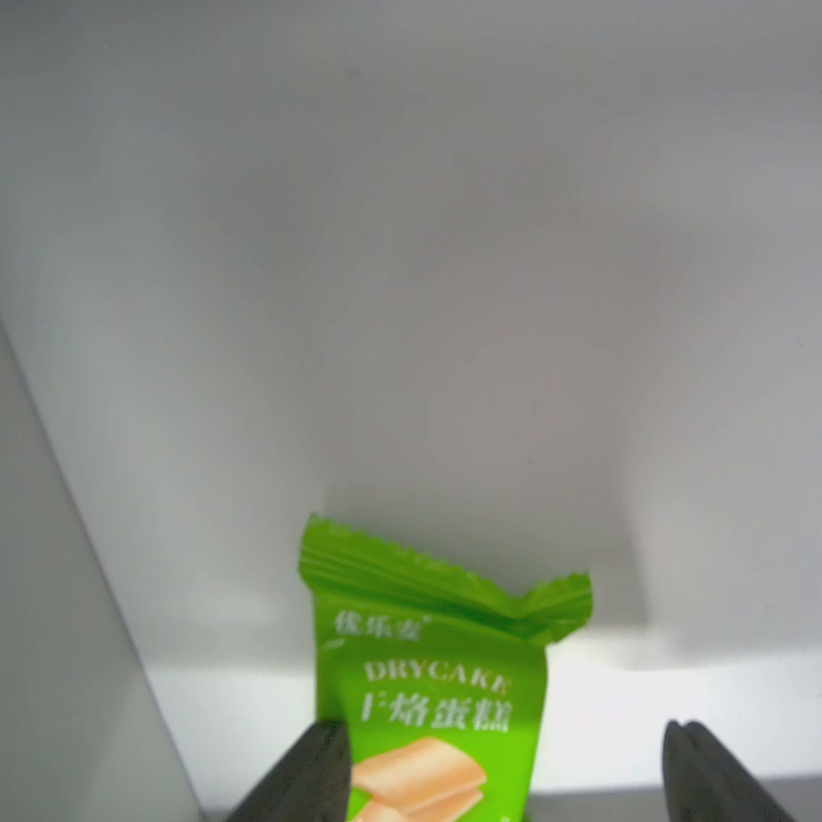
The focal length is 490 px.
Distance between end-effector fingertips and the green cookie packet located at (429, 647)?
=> 22 mm away.
